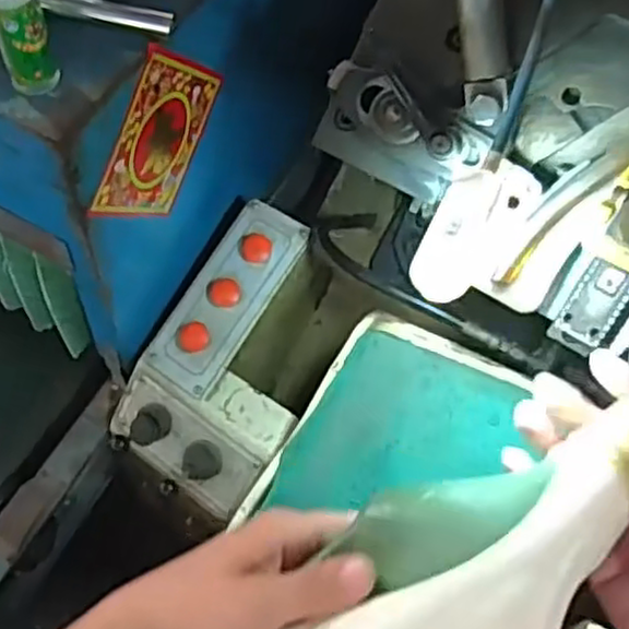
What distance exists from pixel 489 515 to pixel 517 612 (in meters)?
0.051

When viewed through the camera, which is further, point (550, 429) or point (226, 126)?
point (226, 126)

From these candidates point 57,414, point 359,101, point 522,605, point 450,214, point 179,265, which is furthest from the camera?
point 57,414

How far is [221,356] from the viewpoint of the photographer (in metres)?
0.848

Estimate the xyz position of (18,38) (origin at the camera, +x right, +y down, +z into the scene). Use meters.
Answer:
(-0.217, -0.202, 0.514)

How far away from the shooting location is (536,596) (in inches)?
14.97

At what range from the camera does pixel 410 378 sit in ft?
2.457

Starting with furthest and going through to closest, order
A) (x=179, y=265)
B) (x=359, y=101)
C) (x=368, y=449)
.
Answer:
1. (x=179, y=265)
2. (x=368, y=449)
3. (x=359, y=101)

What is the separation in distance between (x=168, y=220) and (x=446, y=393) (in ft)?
1.071

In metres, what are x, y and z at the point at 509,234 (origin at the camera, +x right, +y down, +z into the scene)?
(0.133, -0.058, 0.549)

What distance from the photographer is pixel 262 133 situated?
926 millimetres

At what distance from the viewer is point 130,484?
1.019 m

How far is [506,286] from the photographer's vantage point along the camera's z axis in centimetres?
57.6

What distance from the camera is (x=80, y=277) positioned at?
0.723 m

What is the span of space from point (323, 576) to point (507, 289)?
26.1cm

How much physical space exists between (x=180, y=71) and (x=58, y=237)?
192mm

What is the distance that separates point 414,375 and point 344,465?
0.377 feet

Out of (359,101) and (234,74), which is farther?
(234,74)

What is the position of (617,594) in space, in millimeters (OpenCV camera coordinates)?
(158, 147, 449)

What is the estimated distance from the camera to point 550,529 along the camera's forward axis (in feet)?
1.268

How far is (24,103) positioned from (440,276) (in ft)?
1.189

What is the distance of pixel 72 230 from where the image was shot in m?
0.645

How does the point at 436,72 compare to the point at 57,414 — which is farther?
the point at 57,414
